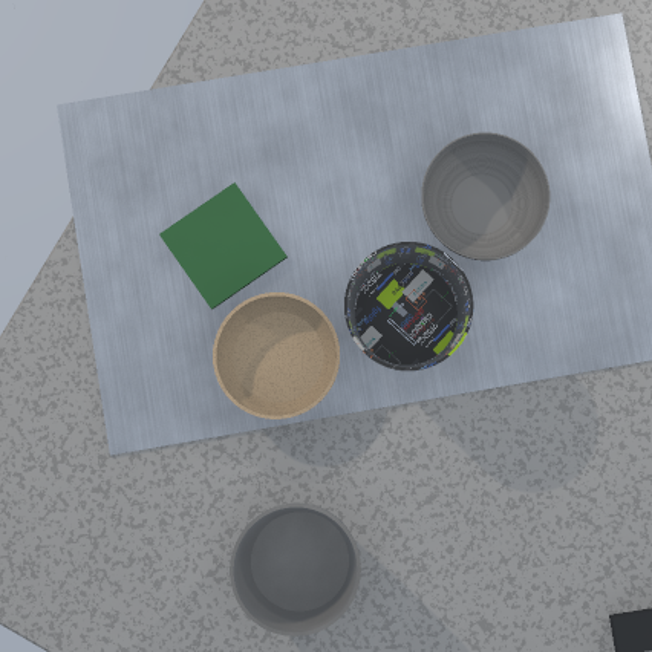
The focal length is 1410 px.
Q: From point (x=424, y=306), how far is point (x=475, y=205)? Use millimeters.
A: 82 mm.
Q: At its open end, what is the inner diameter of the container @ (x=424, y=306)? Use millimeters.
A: 82 mm.
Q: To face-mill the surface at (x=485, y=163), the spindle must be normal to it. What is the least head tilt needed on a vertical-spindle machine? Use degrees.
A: 37°.
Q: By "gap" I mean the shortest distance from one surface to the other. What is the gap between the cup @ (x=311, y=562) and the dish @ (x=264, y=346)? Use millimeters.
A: 58 mm.
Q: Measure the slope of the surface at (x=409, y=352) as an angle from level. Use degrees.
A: 0°.
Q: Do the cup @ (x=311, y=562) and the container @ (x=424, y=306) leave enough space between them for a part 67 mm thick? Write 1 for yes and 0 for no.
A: 1
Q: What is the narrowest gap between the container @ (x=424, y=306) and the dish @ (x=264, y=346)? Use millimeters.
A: 11 mm.
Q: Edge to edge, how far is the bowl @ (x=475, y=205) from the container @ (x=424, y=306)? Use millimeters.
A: 10 mm.
